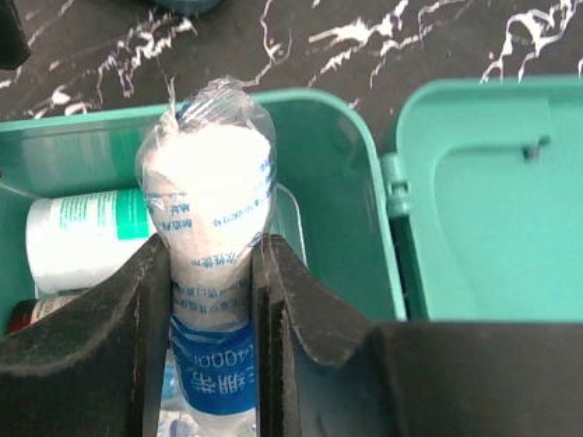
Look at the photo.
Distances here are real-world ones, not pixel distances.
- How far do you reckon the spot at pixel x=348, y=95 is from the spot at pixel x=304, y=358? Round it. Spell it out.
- twenty-six centimetres
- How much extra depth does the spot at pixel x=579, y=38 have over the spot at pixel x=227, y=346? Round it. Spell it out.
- nineteen centimetres
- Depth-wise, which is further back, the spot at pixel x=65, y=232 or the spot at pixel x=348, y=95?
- the spot at pixel x=348, y=95
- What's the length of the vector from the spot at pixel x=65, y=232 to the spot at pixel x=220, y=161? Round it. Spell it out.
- fourteen centimetres
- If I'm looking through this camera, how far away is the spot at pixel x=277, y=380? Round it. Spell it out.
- eight centimetres
